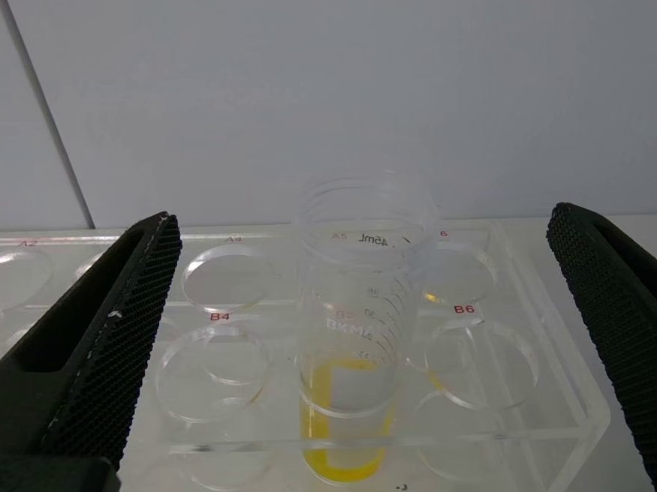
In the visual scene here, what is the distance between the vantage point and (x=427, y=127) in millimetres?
260

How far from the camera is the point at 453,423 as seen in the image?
186mm

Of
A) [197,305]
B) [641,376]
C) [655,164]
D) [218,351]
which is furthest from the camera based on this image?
[655,164]

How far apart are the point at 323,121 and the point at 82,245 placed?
154mm

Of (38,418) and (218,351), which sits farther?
(218,351)

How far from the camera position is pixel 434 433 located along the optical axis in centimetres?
18.1

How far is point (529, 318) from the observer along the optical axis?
234mm

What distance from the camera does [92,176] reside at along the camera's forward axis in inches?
10.65

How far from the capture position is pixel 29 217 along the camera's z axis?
0.286m

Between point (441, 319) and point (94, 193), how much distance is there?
0.203 m

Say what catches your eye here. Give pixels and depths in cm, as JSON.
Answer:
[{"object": "yellow-pigment tube", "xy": [348, 357], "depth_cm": 10.9}]

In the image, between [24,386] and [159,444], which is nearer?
[24,386]

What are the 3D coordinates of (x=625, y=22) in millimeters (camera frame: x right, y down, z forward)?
(142, -107, 231)

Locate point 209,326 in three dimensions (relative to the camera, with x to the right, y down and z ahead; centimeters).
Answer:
(-5.3, 3.6, 21.8)

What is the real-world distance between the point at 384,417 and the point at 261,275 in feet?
0.439

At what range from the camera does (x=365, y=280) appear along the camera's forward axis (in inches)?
4.48

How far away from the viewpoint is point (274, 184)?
0.914 feet

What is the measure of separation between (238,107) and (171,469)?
0.168 meters
